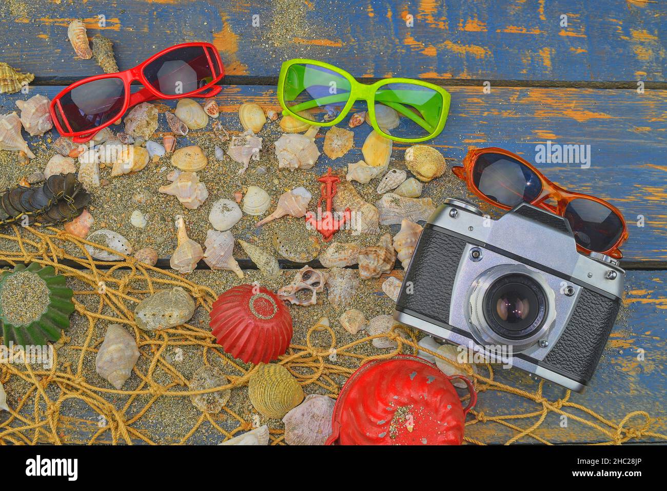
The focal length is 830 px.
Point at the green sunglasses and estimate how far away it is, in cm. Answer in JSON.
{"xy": [379, 97], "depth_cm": 65.4}
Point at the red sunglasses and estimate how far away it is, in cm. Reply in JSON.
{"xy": [156, 82], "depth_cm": 64.6}
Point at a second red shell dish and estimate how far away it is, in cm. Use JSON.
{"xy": [251, 323], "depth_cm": 61.0}
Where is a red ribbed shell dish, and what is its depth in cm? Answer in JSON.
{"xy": [399, 405], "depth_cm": 58.5}
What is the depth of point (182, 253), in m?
0.64
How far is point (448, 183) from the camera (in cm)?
66.4
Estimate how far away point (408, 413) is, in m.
0.58
